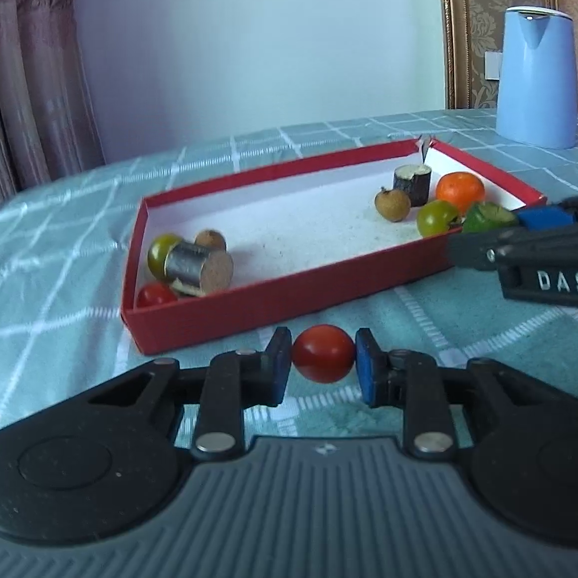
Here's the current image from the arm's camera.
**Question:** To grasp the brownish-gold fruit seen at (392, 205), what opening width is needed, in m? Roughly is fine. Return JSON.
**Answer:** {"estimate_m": 0.03}

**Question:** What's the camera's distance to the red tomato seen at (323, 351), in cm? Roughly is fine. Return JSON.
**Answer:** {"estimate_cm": 14}

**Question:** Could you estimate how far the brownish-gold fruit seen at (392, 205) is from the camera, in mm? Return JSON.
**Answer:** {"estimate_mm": 299}

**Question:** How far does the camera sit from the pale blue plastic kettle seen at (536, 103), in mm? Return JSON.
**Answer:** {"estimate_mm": 483}

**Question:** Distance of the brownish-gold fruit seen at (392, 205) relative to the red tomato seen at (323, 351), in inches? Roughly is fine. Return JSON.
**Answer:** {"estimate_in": 7}

